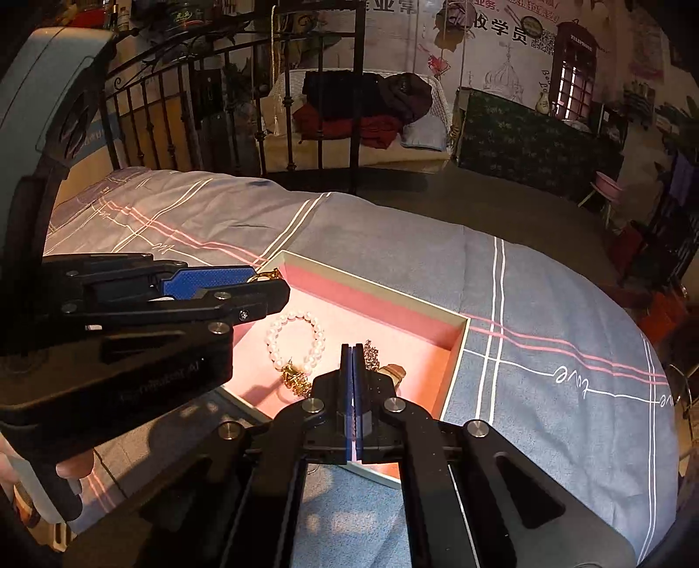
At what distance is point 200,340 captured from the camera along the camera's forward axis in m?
0.065

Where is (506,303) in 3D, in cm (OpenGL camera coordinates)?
(19.5, -2.6, -29.0)

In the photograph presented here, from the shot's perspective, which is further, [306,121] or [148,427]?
[306,121]

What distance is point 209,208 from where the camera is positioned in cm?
45.5

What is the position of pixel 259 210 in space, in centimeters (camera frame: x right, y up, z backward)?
(-15.7, 12.7, -44.7)

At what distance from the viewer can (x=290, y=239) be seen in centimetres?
38.1

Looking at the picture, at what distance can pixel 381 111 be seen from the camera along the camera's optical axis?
50.85 inches

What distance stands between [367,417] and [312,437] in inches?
0.71

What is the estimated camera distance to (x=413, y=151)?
1.241 m

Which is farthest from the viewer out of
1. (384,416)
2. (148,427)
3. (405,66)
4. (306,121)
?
(405,66)

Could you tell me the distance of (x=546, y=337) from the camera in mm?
247

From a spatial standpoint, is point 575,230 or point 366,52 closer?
point 575,230

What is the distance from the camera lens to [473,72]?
171.0cm

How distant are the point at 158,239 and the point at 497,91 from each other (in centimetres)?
282.2

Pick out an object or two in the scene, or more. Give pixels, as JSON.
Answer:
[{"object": "pearl bracelet", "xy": [296, 343]}]

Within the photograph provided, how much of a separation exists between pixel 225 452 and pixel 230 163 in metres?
1.662

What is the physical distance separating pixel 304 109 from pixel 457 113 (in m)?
1.452

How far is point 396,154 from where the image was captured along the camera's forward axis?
1250 mm
